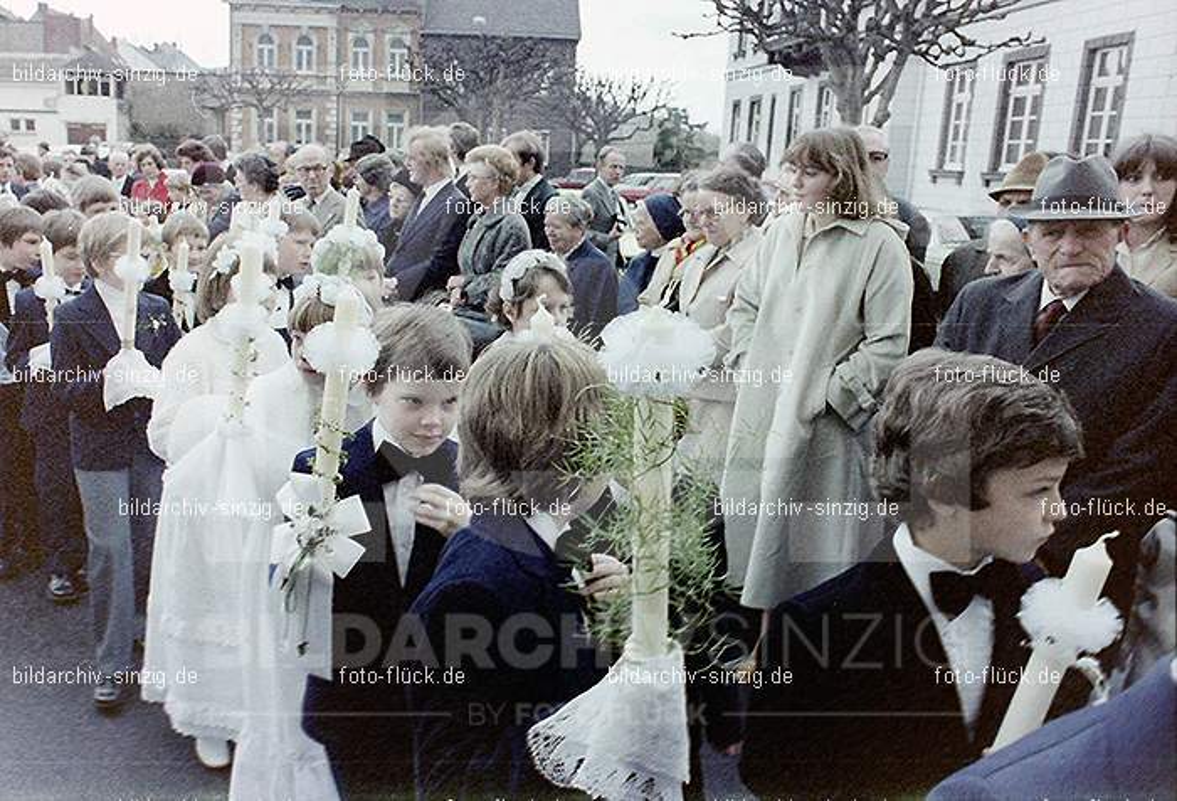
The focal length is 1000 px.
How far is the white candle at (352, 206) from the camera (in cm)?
180.3
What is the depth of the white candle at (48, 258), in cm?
186.0
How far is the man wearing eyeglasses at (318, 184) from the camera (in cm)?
286.2
